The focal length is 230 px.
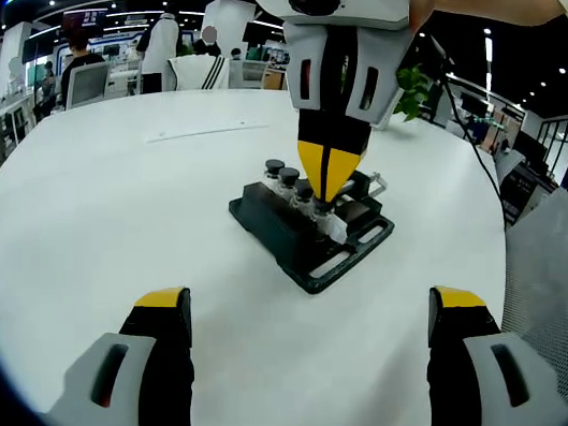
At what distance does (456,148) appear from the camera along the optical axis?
868 mm

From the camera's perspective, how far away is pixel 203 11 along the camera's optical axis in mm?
3735

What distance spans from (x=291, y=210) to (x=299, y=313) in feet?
0.278

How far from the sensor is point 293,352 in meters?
0.136

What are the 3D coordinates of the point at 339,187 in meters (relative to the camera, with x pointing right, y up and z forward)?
(0.042, 0.019, 0.168)

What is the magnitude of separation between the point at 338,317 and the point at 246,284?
0.256 ft

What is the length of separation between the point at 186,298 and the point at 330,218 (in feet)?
0.412

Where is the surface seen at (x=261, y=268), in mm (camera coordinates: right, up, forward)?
(-20, -49, 194)

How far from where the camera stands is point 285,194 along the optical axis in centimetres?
20.3

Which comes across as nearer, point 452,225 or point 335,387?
point 335,387

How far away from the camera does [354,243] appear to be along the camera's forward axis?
224 millimetres

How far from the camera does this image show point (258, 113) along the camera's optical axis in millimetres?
624

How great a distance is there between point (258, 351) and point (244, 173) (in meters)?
0.248

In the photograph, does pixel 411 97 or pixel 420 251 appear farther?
pixel 411 97

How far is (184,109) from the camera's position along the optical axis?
1.869ft

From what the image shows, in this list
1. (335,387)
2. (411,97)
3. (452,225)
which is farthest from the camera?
(411,97)

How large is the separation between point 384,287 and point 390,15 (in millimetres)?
209

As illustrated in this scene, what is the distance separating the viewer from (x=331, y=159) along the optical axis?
15.9 cm

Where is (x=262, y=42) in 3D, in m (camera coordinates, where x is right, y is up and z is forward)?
(-0.422, 2.757, 2.944)

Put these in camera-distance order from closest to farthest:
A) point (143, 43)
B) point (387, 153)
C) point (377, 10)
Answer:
point (377, 10)
point (387, 153)
point (143, 43)

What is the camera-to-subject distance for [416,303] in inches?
6.90

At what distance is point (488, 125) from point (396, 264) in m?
5.855

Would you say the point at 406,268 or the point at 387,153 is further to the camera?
the point at 387,153
